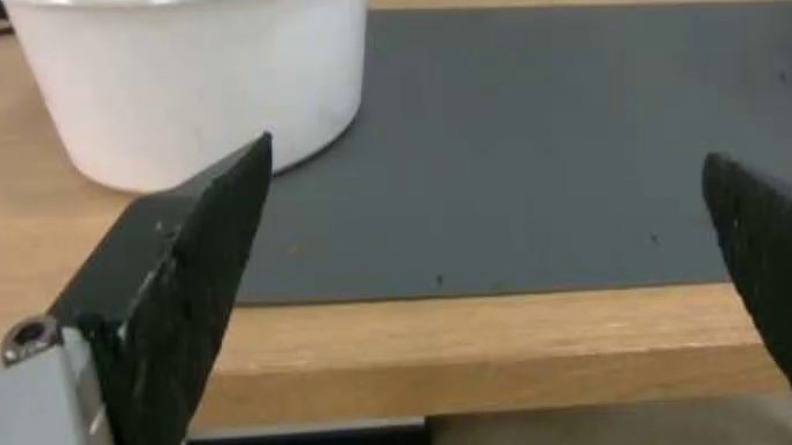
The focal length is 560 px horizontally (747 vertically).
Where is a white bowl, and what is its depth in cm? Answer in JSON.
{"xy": [184, 33], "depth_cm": 26.6}
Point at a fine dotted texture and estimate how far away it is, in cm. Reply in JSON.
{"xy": [524, 148], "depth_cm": 35.1}
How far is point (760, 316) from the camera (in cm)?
10.5
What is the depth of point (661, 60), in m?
0.47
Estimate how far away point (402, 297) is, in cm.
24.8
